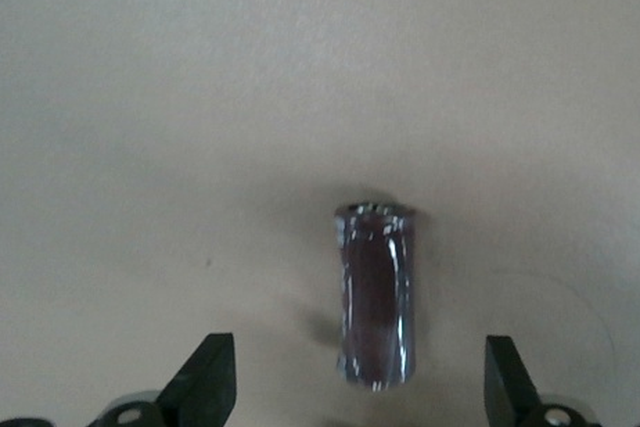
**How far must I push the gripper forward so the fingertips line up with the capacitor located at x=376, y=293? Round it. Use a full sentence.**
The forward distance from the fingertips along the tool axis to the capacitor located at x=376, y=293 is 1 in.

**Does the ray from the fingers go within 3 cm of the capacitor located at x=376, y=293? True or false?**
true

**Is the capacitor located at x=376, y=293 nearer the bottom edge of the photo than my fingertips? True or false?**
False.

